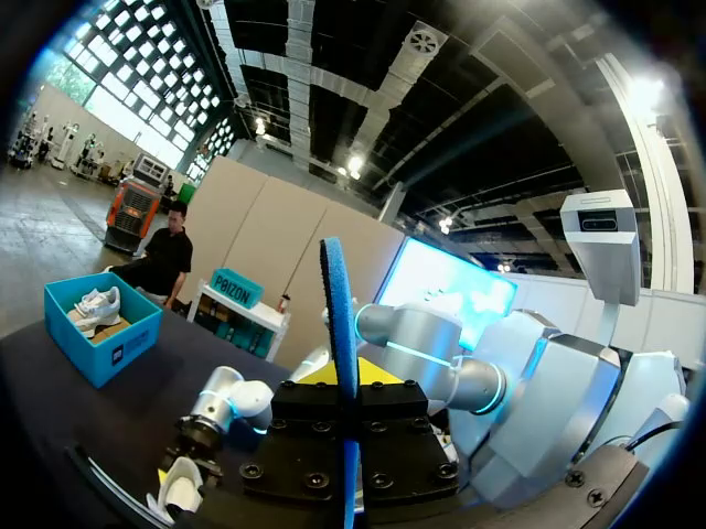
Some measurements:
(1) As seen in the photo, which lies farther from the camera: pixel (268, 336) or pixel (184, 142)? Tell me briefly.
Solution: That's pixel (184, 142).
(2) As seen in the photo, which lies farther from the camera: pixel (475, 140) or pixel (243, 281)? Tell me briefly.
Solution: That's pixel (475, 140).
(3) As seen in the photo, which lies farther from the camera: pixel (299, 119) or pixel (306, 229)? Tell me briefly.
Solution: That's pixel (299, 119).
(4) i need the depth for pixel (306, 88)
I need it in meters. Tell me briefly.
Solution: Pixel (306, 88) sits about 4.21m away.
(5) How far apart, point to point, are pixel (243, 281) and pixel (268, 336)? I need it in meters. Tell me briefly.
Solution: About 0.51m apart.
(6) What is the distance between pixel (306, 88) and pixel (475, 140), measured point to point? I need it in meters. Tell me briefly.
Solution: Estimated: 4.00m.
